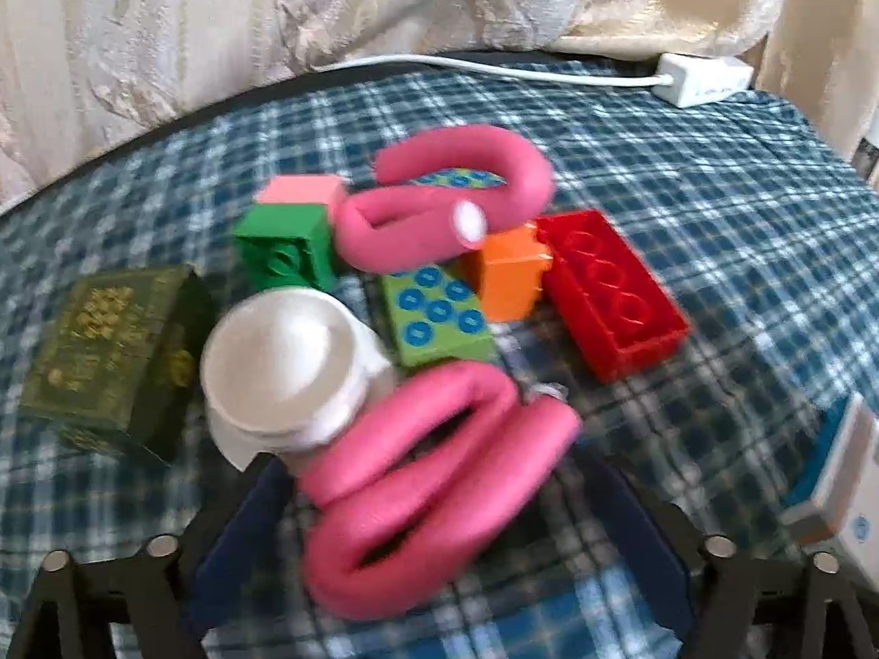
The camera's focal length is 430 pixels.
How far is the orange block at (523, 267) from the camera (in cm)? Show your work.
True size ≈ 2.8 cm
Endpoints: (475, 292), (550, 253)
Size in the image = √((550 − 475)² + (292 − 253)²) = 85 px
Depth = focal length × true size ÷ size in the image = 430 × 2.8 ÷ 85 = 14.2 cm
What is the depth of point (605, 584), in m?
0.10
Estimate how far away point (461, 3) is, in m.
0.26
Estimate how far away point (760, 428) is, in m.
0.12
